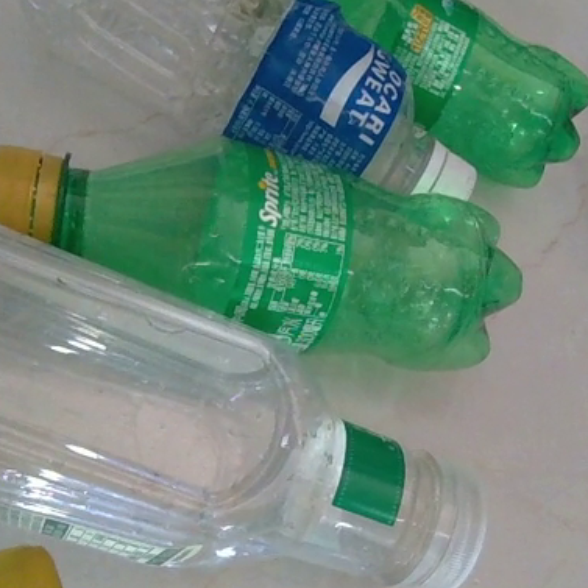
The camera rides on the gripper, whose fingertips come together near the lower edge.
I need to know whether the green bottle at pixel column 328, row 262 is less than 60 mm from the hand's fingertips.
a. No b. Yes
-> a
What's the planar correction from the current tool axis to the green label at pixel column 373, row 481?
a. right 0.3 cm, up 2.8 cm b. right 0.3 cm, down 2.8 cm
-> b
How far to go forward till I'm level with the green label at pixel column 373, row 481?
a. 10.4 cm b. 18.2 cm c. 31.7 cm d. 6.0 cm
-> d
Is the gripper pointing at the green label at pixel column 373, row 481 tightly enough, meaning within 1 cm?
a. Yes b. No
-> b
